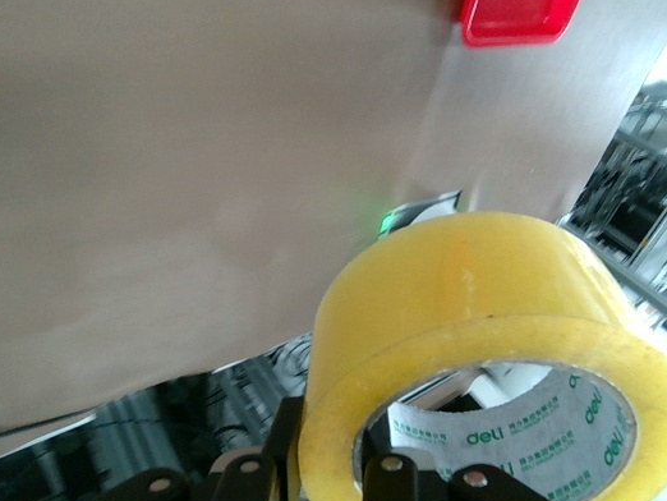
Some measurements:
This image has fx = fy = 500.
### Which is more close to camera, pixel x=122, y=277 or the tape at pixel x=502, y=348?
The tape at pixel x=502, y=348.

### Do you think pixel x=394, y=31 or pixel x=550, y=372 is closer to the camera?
Pixel x=550, y=372.

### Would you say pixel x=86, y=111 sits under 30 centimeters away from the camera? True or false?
False.

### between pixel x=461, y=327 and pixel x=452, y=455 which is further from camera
Pixel x=452, y=455.

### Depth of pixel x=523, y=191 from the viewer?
116.8 centimeters.

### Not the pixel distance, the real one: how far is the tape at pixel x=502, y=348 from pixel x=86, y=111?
49.4 centimeters.

